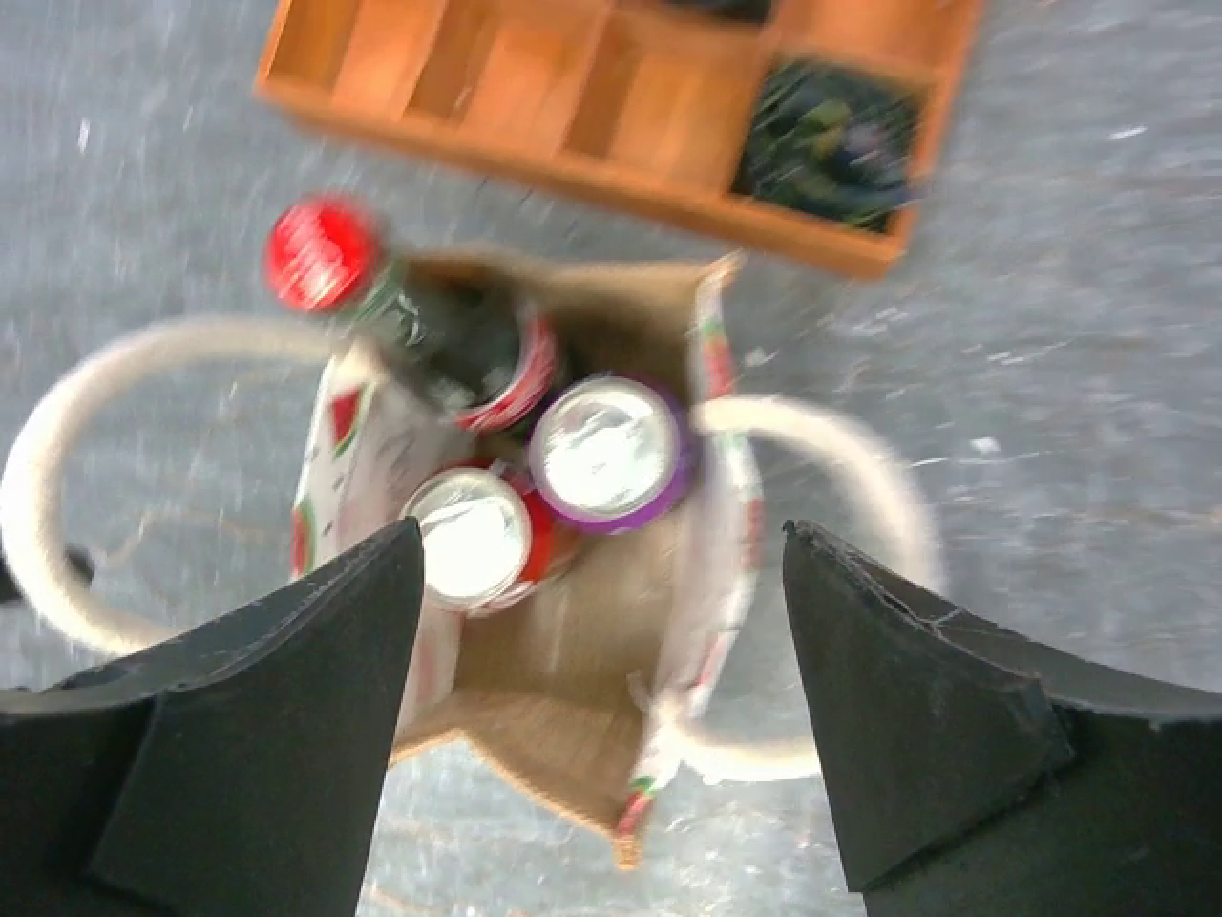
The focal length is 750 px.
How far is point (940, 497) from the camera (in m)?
0.385
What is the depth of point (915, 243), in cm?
39.3
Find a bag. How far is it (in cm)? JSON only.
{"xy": [545, 682], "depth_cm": 40.2}
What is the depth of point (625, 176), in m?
0.364
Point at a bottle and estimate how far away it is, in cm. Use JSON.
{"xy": [478, 354], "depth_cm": 24.8}
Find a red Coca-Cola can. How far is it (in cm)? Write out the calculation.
Pixel: (493, 539)
Edge pixels: (471, 463), (513, 602)
Apparent span = sqrt((513 - 471)^2 + (602 - 463)^2) = 145 px
True span: about 5.9 cm
Distance from the camera = focal length * true span / apparent span = 750 * 5.9 / 145 = 30.5 cm
